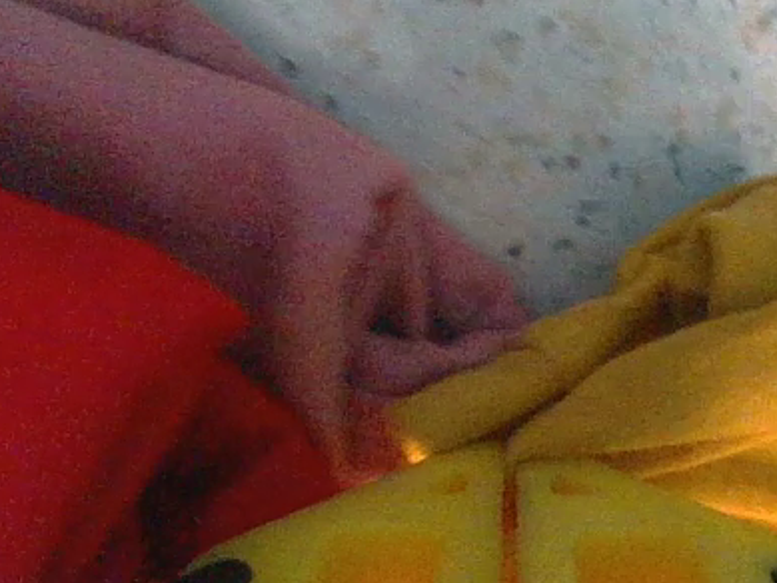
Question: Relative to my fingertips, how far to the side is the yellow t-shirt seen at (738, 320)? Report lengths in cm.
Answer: Right 2.6 centimetres

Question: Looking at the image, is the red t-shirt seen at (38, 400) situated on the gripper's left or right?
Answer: Left

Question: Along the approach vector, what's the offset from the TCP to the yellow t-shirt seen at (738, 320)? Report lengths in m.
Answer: 0.006 metres

